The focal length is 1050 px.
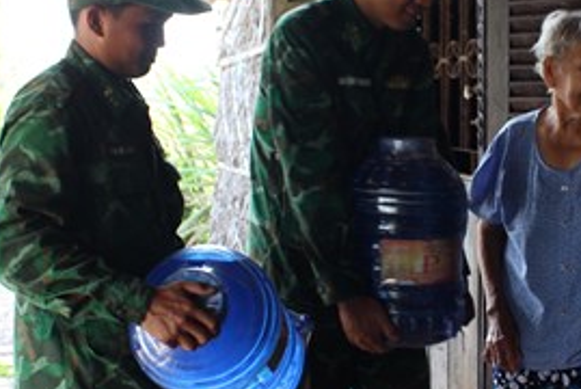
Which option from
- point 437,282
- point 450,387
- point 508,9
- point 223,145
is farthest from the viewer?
point 223,145

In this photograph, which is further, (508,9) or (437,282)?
(508,9)

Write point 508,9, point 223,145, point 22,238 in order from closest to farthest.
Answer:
point 22,238
point 508,9
point 223,145

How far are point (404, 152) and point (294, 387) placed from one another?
0.71m

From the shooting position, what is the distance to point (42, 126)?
2.22m

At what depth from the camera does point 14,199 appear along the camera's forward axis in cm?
218

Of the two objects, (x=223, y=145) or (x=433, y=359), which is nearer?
(x=433, y=359)

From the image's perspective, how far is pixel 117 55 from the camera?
2372 millimetres

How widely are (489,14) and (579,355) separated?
54.3 inches

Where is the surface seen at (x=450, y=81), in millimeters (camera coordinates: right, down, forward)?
(761, -541, 4957)

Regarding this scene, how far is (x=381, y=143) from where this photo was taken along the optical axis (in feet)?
9.56

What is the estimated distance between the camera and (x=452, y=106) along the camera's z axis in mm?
5025

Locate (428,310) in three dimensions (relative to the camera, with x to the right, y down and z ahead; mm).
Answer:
(381, 320, 2869)

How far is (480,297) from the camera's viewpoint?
13.3 feet

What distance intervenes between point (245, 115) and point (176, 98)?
5234mm

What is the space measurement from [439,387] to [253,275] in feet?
8.56

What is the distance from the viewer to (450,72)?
16.1ft

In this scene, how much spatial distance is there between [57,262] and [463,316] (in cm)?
127

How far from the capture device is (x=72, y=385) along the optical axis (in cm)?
232

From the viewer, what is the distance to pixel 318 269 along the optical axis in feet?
9.06

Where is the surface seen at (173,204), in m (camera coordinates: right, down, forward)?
(-0.28, 0.02, 2.57)

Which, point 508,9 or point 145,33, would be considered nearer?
point 145,33

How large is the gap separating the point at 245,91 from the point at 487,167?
299 centimetres
